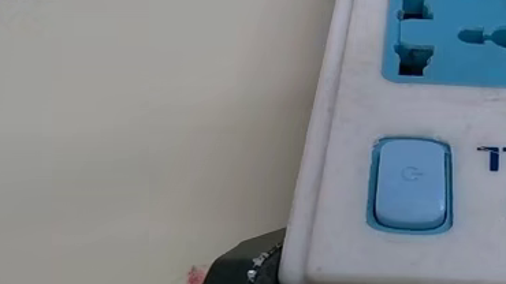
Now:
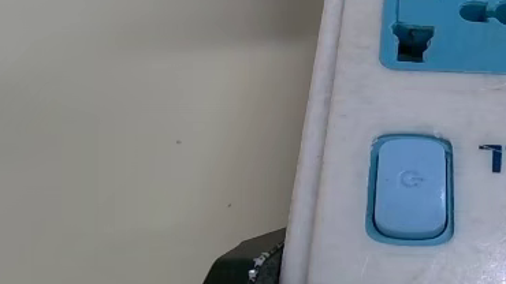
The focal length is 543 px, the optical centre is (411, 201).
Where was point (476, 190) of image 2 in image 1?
moved
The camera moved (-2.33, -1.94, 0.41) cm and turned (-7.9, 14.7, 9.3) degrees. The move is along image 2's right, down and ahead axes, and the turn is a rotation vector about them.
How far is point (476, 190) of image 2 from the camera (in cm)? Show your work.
Match in image 1: it moved, so can't triangulate
Depth ≈ 8.3 cm
